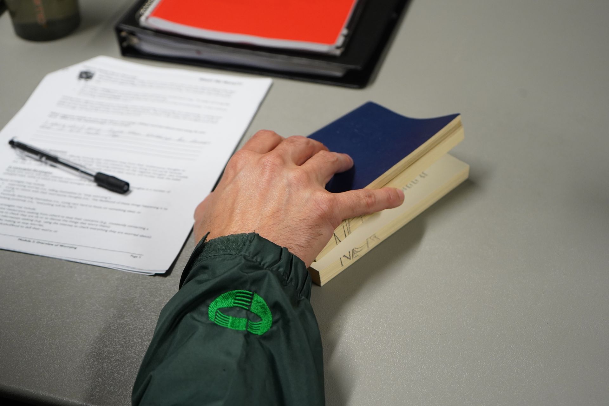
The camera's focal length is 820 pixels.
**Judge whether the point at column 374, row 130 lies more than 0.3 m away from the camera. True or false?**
true

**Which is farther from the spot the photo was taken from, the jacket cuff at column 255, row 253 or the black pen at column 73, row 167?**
the black pen

